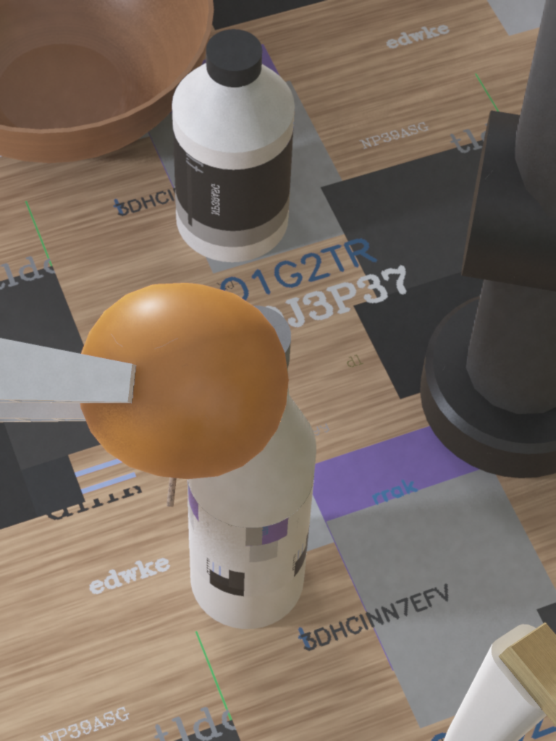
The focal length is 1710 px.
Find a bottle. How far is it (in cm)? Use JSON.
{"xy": [232, 151], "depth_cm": 92.8}
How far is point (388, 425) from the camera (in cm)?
95.7
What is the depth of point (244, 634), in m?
0.89
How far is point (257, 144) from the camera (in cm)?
93.0
